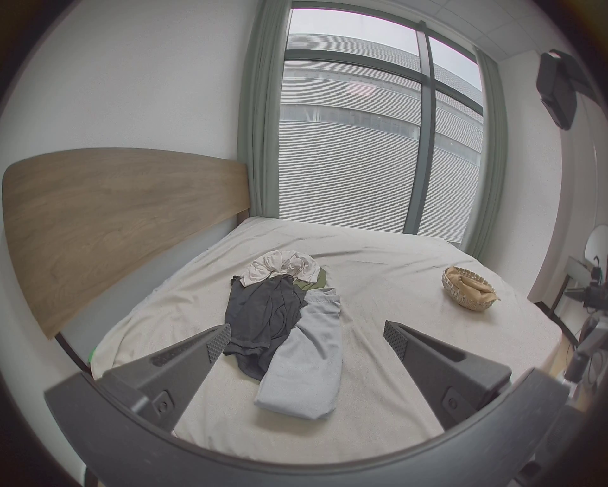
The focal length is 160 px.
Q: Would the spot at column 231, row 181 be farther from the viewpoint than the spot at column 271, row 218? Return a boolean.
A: False
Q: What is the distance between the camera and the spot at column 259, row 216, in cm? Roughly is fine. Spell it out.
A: One hundred forty-five centimetres.
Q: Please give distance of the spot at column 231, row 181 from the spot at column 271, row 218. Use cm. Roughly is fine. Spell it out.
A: Forty-eight centimetres.
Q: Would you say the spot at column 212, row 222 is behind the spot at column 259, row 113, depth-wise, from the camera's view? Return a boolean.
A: False
